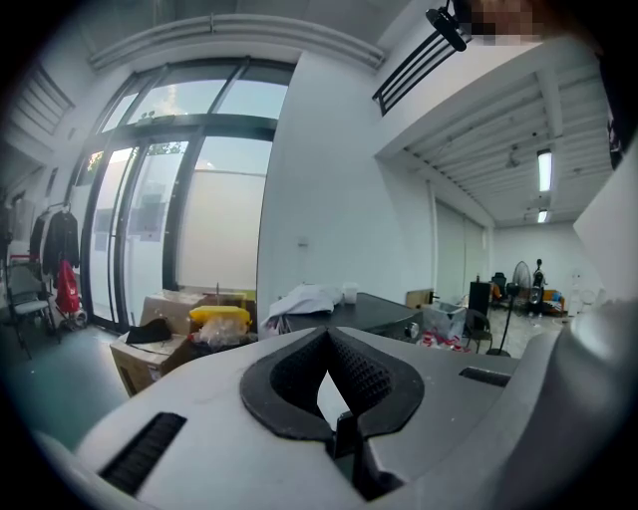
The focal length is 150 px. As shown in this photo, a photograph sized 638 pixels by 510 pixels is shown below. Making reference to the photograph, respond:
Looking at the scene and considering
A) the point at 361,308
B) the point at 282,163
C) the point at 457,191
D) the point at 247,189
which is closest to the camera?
the point at 361,308

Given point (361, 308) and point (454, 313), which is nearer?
point (361, 308)

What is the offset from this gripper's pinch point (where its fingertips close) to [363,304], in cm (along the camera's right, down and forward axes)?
(20.1, 20.9, 63.6)

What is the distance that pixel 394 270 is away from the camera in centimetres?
166.6

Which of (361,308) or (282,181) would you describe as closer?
(361,308)

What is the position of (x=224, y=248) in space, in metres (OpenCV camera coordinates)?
(-0.982, -0.053, 1.355)

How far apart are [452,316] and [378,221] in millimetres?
1381

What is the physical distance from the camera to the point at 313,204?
52.91 inches

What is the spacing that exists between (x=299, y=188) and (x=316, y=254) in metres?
0.621

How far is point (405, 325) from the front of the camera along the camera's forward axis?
0.534 meters

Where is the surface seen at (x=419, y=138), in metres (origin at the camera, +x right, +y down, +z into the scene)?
(1.227, -1.470, 1.453)

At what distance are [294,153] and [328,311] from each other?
1.413 m

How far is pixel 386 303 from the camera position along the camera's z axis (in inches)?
29.51

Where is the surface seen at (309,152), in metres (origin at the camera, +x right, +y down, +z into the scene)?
(-0.133, -1.004, 1.332)

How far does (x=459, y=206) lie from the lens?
2.465 m

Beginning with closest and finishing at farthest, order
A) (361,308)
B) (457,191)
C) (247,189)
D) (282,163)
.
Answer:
(361,308) → (282,163) → (247,189) → (457,191)

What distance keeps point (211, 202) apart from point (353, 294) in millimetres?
1601

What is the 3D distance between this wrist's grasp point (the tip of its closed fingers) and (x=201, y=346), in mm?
1057

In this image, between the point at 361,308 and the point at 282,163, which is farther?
the point at 282,163

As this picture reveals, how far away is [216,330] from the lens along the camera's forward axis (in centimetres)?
74.8

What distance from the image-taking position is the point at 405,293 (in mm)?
1735

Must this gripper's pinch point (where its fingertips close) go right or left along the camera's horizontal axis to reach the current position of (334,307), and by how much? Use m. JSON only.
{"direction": "right", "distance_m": 0.046}

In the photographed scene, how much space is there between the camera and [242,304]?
1408 millimetres

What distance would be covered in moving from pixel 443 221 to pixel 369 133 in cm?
199.9

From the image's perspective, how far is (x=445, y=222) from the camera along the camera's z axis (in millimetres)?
2339

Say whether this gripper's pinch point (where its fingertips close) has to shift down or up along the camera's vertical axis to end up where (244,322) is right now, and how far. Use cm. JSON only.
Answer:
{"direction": "down", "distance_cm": 43.0}

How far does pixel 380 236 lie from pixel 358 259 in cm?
38.4
